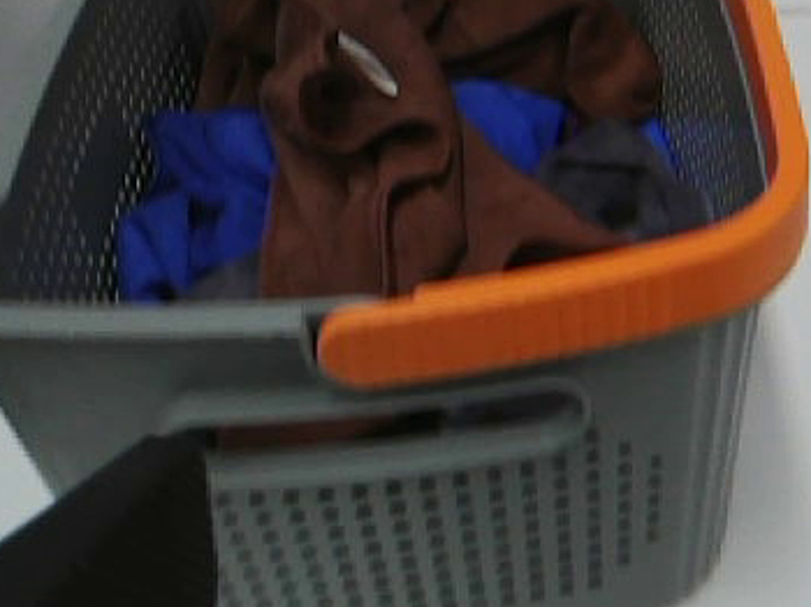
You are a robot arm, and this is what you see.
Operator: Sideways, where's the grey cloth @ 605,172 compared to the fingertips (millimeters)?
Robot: 21 millimetres to the right
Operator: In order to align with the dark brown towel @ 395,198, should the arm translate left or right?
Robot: Left
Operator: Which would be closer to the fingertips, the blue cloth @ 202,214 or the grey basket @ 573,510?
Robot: The grey basket
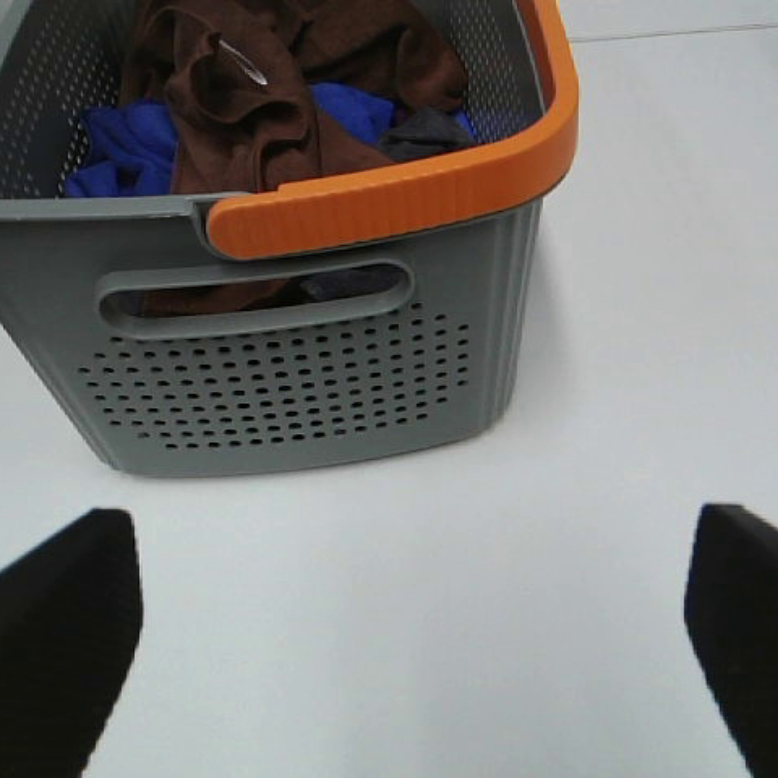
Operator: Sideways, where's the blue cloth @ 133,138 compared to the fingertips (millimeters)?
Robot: 157 millimetres to the left
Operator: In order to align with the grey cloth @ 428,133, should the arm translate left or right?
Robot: Right
